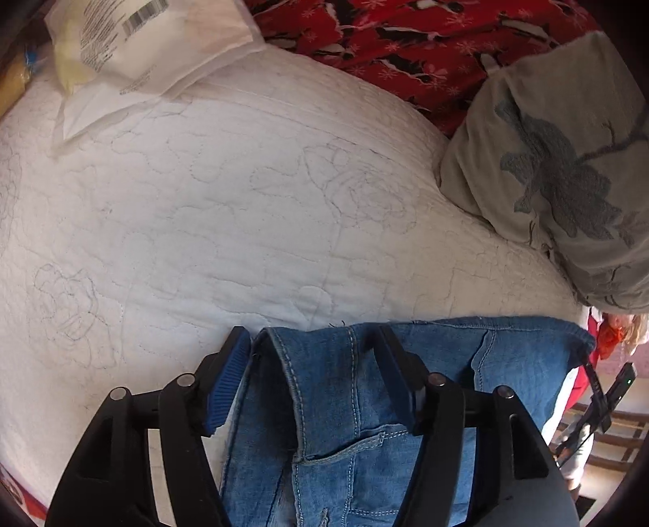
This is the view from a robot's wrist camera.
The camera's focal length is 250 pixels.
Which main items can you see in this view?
Denim garment, quilted bedding, red patterned fabric, grey floral fabric, plastic package, black grippers

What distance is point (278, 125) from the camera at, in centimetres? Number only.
13.6

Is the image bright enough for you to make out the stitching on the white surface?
Yes, the light is bright enough to show the stitched floral pattern.

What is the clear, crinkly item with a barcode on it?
A plastic package

